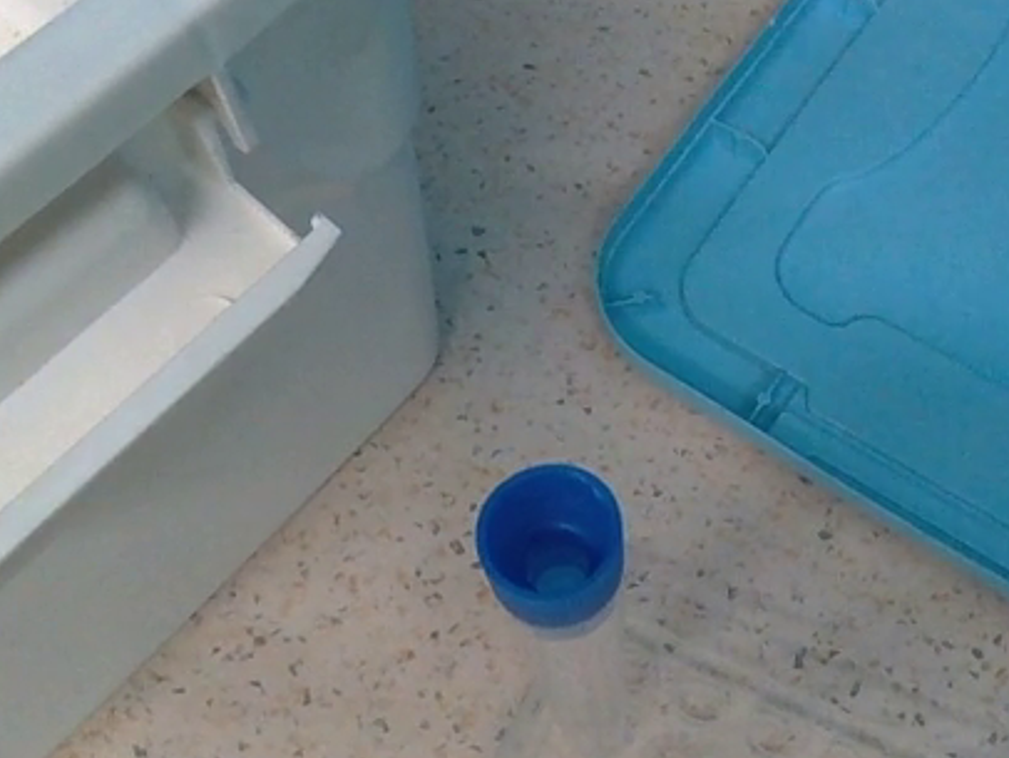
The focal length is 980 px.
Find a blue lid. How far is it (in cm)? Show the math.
Location: (552, 520)
Endpoints: (549, 465), (549, 627)
Size in the image = 627 - 465 = 162 px
True size ≈ 1.7 cm
Distance from the camera = focal length × true size / size in the image = 980 × 1.7 / 162 = 10.3 cm
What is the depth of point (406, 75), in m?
0.18
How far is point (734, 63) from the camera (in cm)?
33.3
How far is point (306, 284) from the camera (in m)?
0.13
